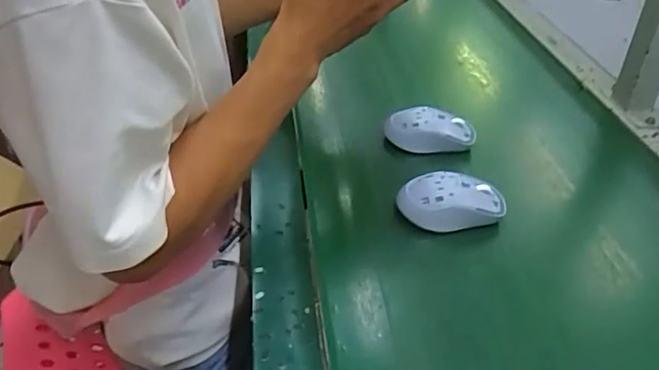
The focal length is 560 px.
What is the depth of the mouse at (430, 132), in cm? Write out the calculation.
Edge pixels: (384, 131), (475, 131)
True size ≈ 10.1 cm
Size in the image = 475 - 384 = 91 px
Distance from the camera = focal length · true size / size in the image = 560 · 10.1 / 91 = 62.2 cm
